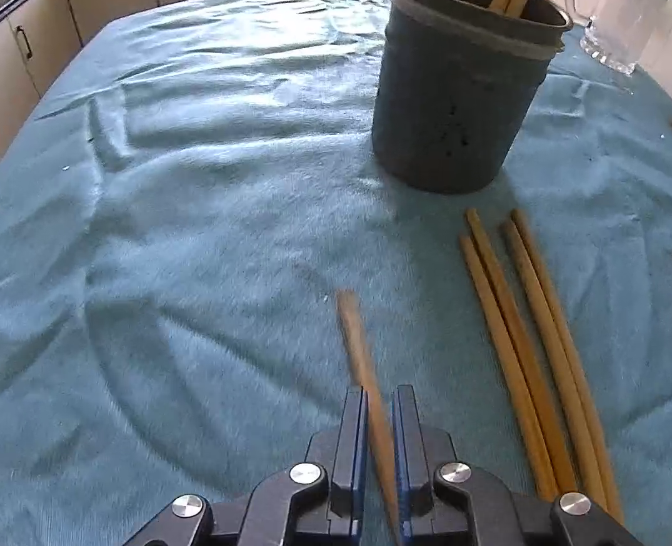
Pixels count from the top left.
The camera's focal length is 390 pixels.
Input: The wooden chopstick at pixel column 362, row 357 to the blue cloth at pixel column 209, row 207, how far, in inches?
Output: Approximately 4.1 inches.
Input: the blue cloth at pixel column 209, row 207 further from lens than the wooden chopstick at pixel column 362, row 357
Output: Yes.
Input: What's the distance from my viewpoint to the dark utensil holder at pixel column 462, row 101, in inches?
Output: Approximately 5.5 inches.
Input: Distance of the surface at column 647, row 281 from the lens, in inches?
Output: Approximately 6.5 inches.
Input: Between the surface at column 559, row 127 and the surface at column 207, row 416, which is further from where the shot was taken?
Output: The surface at column 559, row 127.
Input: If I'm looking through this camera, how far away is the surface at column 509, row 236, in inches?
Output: Approximately 6.8 inches.
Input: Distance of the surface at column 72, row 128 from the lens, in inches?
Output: Approximately 9.0 inches.
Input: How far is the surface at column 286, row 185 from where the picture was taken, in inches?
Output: Approximately 7.5 inches.
